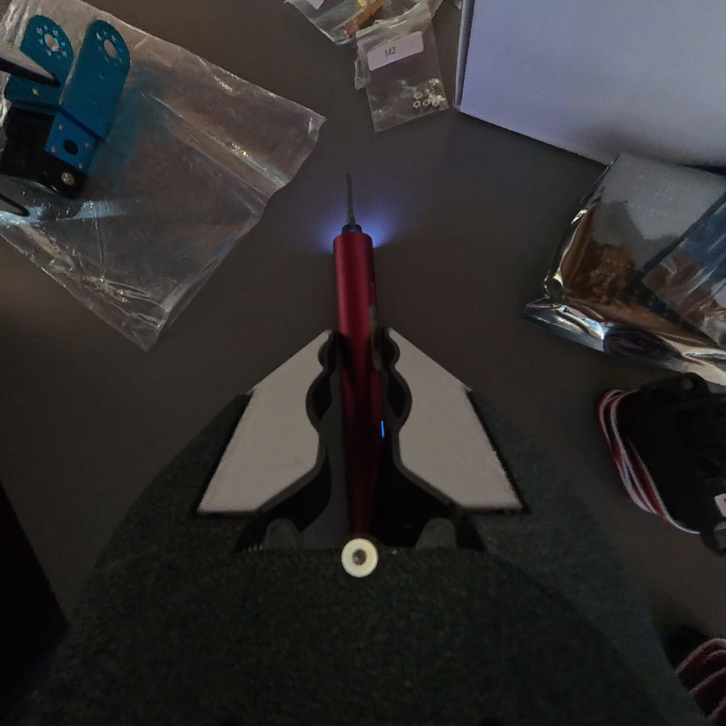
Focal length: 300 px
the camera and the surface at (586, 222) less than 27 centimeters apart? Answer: Yes.
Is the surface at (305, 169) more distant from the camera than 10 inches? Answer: No.
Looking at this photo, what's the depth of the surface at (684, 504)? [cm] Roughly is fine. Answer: 10 centimeters.
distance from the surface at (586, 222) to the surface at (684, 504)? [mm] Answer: 108 millimeters.
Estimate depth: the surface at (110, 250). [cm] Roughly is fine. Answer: 20 centimeters.
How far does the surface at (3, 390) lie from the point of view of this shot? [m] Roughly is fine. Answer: 0.20 meters.
